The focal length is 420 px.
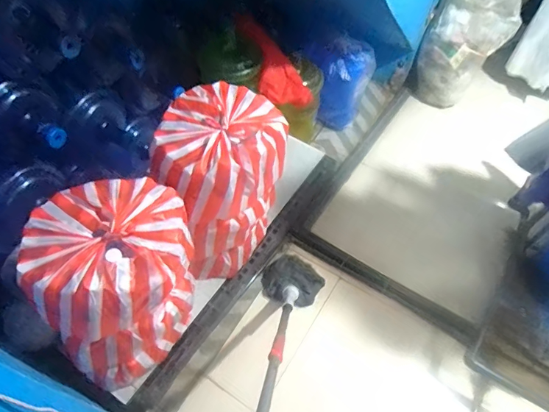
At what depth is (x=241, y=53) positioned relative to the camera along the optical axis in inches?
61.34

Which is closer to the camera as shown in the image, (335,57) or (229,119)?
(229,119)

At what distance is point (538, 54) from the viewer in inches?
79.86

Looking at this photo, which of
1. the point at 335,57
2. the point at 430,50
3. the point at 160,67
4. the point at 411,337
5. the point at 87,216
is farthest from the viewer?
the point at 430,50

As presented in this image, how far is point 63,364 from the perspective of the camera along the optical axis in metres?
1.306

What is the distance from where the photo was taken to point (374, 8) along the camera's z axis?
1627 mm

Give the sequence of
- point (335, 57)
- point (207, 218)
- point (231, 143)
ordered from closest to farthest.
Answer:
point (231, 143) → point (207, 218) → point (335, 57)

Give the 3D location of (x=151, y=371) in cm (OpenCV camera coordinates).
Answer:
(-37.9, 51.3, 130.6)

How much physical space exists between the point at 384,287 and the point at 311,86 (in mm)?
892

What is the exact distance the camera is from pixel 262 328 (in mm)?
1527

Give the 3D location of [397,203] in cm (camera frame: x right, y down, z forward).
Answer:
(57.6, -1.2, 198.7)

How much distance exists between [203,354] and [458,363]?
89.9cm

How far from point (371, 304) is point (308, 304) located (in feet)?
0.832

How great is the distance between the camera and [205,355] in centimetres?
151.0

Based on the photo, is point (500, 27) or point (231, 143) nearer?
point (231, 143)

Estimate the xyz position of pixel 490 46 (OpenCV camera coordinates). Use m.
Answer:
(0.978, -0.721, 1.911)

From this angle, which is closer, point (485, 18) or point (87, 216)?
point (87, 216)

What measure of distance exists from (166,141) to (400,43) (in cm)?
137.7

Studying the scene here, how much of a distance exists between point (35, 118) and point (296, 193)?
0.950 metres

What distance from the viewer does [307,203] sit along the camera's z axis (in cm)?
173.1

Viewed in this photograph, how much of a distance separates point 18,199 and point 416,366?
4.700 ft

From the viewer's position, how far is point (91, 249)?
2.727 feet

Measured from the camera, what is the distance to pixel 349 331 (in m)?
1.644
